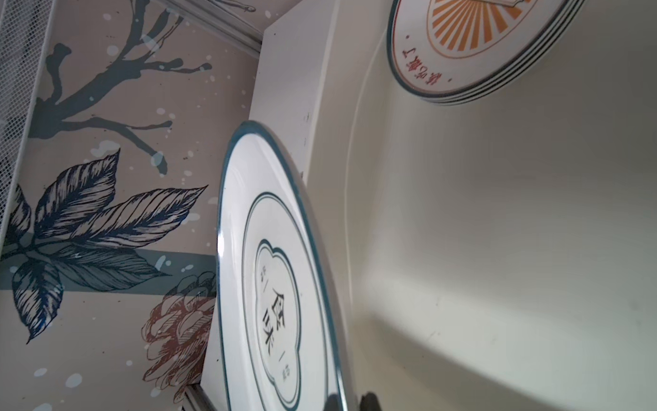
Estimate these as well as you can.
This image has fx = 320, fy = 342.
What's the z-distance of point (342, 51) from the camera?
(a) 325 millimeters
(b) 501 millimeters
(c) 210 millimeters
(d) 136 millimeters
a
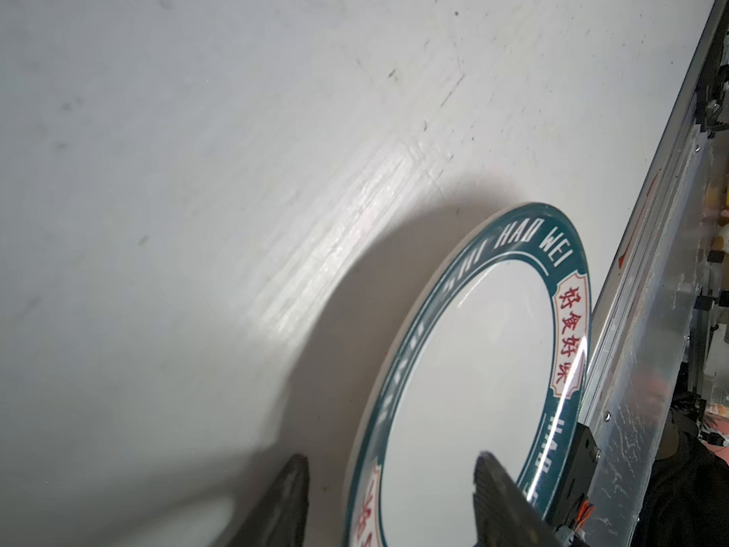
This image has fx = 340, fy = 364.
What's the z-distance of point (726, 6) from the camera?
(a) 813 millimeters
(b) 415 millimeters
b
